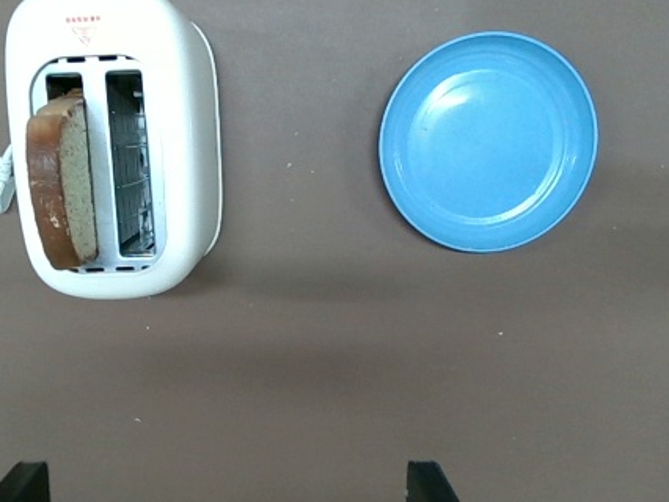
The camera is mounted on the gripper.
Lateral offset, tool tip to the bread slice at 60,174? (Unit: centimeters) Around 11.3 cm left.
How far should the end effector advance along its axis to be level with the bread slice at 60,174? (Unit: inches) Roughly 7.9 in.
